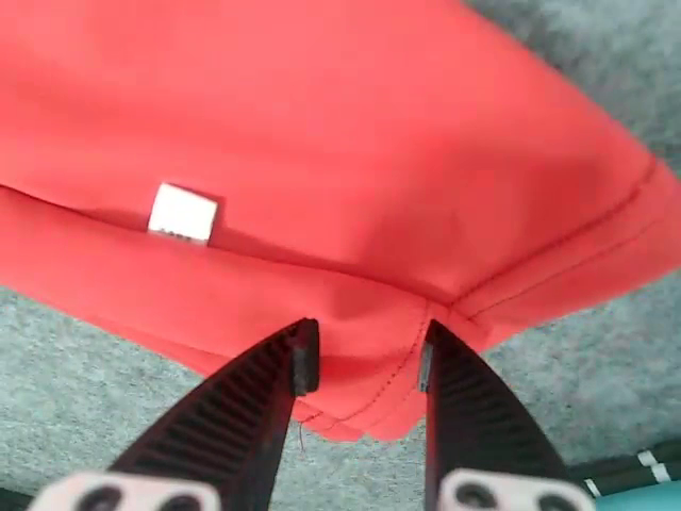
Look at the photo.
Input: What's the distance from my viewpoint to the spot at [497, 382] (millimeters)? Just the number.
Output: 103
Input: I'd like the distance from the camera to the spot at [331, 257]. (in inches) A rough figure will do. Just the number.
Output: 5
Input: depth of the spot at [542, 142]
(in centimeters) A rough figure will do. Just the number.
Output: 10
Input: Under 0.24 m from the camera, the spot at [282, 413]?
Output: yes
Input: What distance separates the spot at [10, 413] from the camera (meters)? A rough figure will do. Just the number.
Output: 0.21
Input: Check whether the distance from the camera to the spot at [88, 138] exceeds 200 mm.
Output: no
